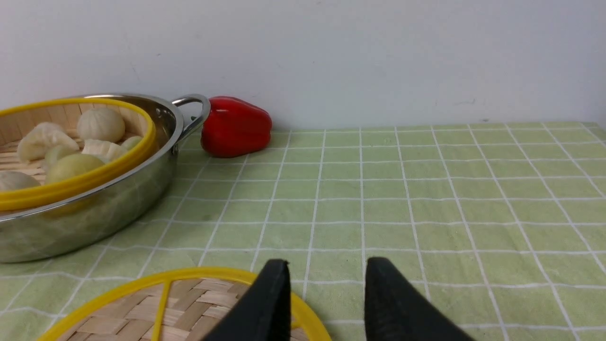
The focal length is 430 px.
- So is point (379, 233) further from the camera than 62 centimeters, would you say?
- No
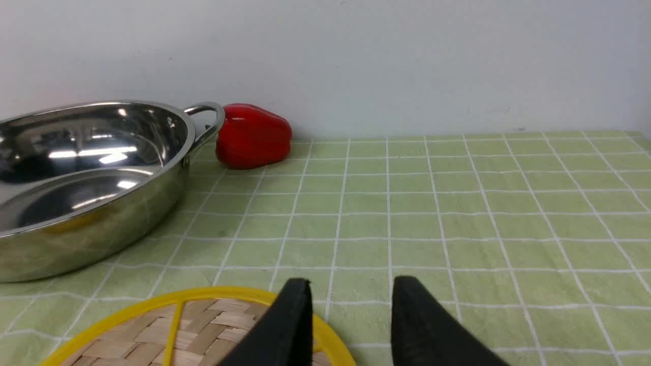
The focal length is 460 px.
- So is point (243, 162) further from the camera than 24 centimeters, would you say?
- Yes
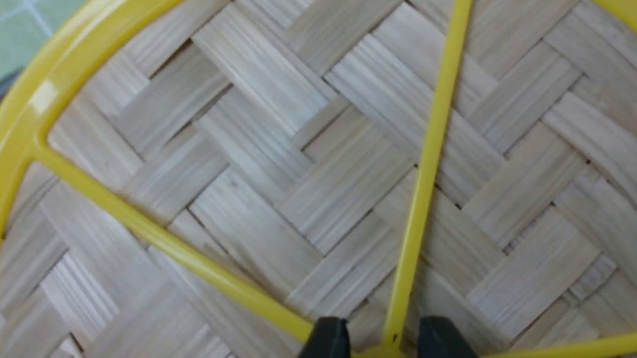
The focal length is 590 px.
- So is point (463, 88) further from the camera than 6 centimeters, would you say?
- Yes
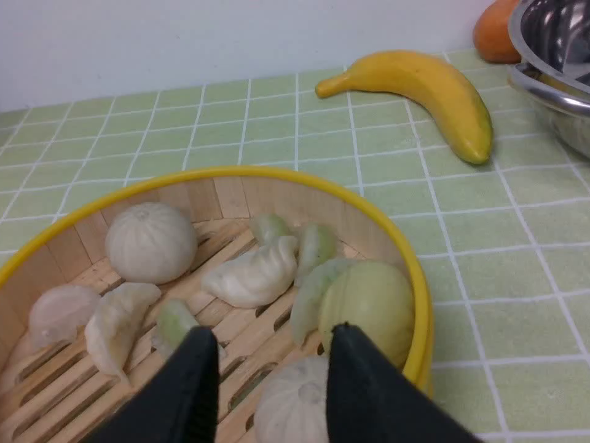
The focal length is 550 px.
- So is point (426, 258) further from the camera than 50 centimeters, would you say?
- No
